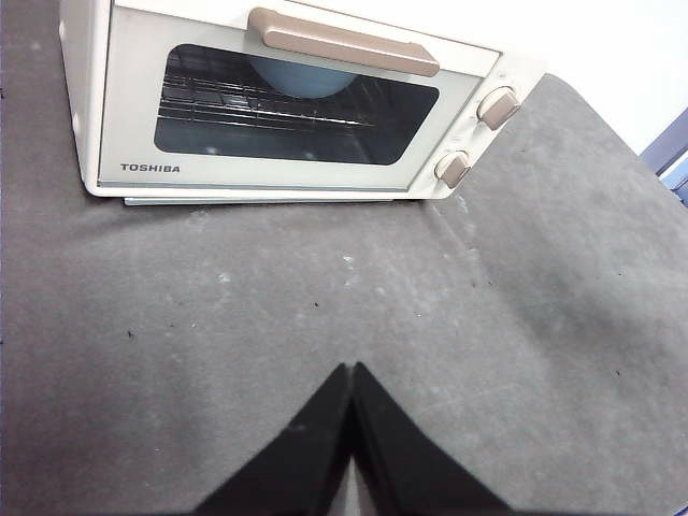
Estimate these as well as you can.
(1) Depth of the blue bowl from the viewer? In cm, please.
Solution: 36.1 centimetres
